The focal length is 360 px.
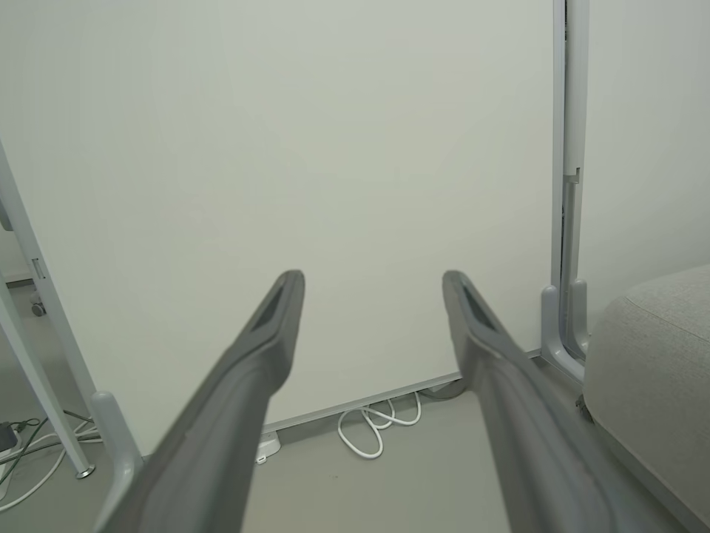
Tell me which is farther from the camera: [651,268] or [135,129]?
[651,268]

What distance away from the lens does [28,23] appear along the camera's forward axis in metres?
0.529

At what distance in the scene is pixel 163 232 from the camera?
0.651 m

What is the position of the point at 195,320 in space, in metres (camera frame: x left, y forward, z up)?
(0.298, 0.709, -0.102)

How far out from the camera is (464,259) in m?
0.762

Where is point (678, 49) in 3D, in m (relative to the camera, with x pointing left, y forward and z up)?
(-0.695, 0.685, 0.467)

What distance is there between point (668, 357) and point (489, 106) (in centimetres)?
51.2

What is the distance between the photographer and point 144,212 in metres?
0.637

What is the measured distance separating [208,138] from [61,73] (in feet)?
0.742

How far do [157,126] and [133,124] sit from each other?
0.118 feet

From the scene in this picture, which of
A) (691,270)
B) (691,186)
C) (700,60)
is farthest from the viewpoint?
(691,186)

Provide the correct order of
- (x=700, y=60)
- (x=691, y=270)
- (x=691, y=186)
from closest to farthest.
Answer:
(x=691, y=270)
(x=700, y=60)
(x=691, y=186)

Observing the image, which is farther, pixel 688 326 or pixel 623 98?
pixel 623 98

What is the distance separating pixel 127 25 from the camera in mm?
549

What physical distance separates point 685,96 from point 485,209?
1.761ft

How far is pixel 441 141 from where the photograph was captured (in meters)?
0.677

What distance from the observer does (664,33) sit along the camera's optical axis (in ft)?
2.199

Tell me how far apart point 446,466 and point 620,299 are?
1.485ft

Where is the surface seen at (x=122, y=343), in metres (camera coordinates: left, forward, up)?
(0.427, 0.701, -0.142)

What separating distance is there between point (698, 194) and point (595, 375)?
2.026ft

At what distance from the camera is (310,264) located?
710 millimetres

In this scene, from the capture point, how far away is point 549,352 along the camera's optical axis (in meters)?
0.861

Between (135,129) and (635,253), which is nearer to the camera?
(135,129)
